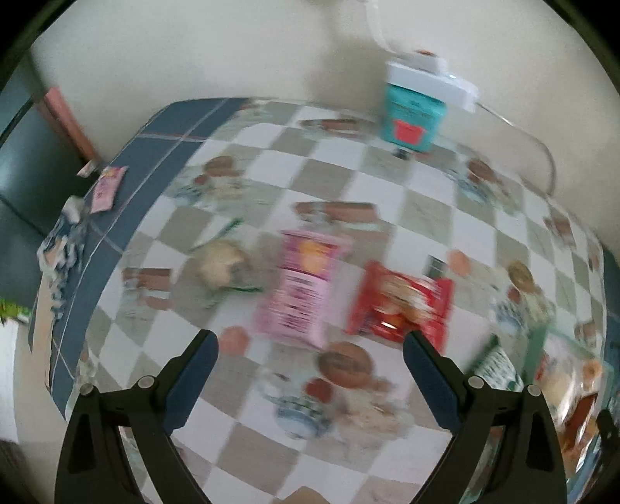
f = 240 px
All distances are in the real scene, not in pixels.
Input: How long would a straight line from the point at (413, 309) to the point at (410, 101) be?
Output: 9.6 inches
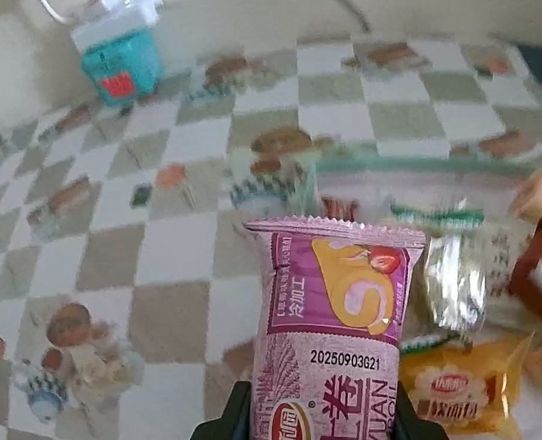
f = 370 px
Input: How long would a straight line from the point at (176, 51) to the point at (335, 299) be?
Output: 18.5 inches
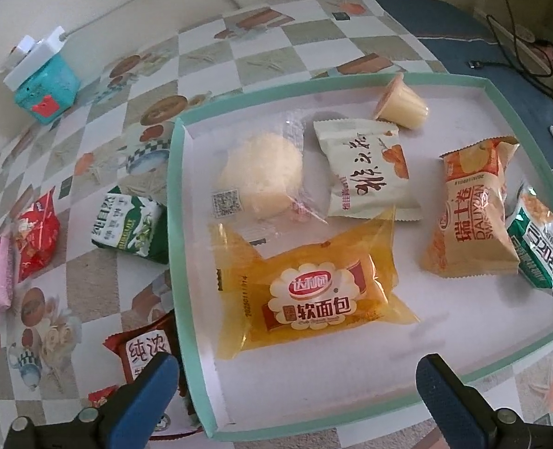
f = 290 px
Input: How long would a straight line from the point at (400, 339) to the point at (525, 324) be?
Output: 4.1 inches
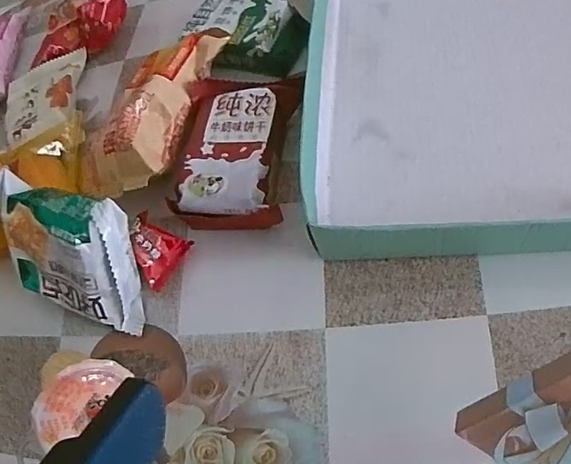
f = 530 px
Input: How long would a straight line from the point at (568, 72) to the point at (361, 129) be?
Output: 4.6 inches
